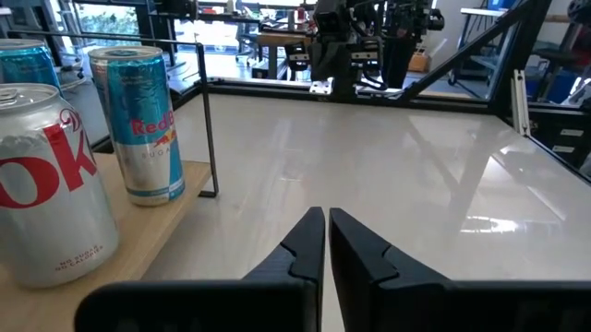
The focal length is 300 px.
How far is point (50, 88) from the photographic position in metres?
0.175

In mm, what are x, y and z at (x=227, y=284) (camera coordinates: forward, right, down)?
(36, -8, 14)

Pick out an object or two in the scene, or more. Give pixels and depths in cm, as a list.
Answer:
- silver Coke can [46,180]: 16.5 cm
- blue Red Bull can [144,124]: 24.1 cm

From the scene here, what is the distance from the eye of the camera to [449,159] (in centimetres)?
49.9

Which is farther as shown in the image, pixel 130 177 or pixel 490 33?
pixel 490 33

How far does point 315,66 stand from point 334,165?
218 mm

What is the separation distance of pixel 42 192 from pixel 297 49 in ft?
1.684

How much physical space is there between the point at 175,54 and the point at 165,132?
4.817 meters

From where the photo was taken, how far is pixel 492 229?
13.62 inches

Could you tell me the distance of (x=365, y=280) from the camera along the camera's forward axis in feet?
0.213

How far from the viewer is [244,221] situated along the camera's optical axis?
0.339 metres

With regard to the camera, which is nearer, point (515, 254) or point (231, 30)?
point (515, 254)

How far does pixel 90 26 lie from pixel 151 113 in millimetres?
5013

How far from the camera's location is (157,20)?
4.092 meters

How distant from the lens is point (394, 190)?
1.351ft

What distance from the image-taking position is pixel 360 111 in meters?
0.696

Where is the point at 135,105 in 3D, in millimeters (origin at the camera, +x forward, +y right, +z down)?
(230, -126, -49)

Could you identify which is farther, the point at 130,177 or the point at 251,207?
the point at 251,207
